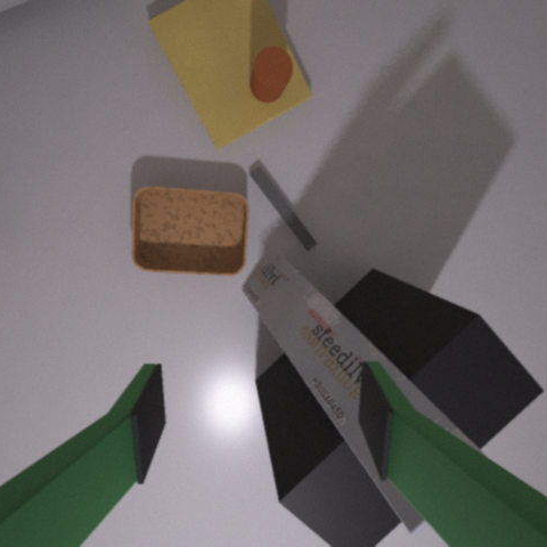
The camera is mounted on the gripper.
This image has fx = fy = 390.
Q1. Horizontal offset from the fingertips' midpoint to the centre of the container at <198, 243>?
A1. 5 centimeters

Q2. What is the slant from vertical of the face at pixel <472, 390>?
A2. 90°

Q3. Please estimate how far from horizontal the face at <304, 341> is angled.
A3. 67°

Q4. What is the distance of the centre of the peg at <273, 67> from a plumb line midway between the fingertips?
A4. 14 centimeters

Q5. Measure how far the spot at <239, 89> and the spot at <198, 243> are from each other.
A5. 11 centimeters

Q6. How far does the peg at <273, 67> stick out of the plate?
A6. 4 centimeters

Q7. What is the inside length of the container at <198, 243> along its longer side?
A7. 8 centimeters

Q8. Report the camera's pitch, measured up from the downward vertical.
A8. 13°

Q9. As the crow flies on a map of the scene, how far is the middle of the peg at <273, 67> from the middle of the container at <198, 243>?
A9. 11 centimeters

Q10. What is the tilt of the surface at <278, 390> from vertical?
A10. 0°

